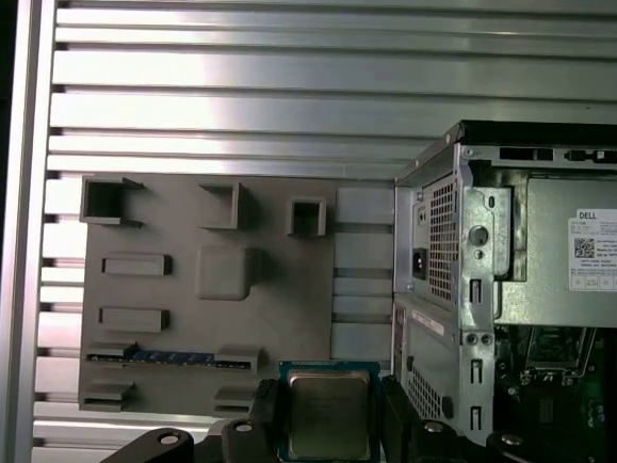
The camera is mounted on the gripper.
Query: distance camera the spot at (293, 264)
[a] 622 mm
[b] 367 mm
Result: [b] 367 mm
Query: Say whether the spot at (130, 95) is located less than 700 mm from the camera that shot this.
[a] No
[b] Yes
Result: [b] Yes
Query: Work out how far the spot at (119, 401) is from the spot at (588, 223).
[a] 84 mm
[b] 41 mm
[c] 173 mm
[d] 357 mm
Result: [d] 357 mm
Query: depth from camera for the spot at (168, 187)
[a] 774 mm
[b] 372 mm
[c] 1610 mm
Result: [b] 372 mm
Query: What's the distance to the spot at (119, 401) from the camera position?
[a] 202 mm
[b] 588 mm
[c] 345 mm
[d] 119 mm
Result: [c] 345 mm
